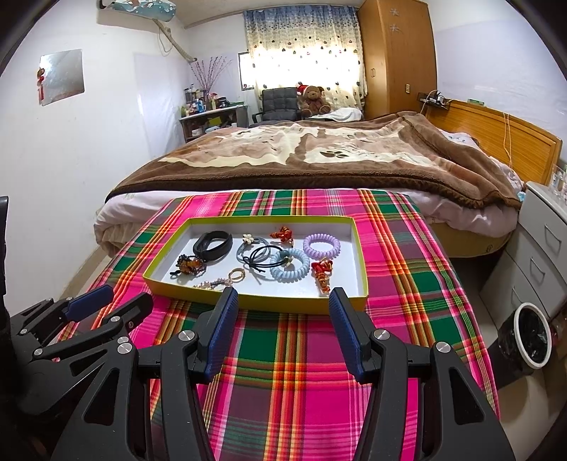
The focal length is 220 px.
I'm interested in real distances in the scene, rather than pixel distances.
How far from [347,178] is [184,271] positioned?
1.544ft

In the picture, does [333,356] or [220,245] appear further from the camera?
[220,245]

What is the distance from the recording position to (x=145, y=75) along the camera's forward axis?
133.8 cm

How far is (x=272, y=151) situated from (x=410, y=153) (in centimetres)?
72.0

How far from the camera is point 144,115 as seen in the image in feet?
4.904

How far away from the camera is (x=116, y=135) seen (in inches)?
47.86

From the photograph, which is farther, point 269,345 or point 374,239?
point 374,239

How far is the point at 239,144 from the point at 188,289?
43.02 inches

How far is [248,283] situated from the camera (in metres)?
0.269

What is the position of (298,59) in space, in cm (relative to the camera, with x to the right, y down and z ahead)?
(19.3, -211.4, 193.8)

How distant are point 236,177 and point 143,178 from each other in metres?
0.415

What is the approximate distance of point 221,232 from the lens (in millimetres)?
347

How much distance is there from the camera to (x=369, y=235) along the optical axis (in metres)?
0.326

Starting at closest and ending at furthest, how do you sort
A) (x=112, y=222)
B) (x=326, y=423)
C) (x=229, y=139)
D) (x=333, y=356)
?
(x=326, y=423) < (x=333, y=356) < (x=112, y=222) < (x=229, y=139)

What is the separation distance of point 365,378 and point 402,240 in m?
0.297

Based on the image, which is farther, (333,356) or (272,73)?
(272,73)

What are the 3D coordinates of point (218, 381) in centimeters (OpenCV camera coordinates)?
(-6.0, 13.7, 17.1)

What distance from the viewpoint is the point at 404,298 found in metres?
0.225

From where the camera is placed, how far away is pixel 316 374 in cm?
17.2

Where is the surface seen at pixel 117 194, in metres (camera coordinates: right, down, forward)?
(-0.651, -0.173, 0.672)

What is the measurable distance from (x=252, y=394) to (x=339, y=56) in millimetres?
2915

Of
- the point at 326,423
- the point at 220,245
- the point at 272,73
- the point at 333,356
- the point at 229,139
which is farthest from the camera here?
the point at 272,73

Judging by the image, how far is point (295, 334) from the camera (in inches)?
8.24
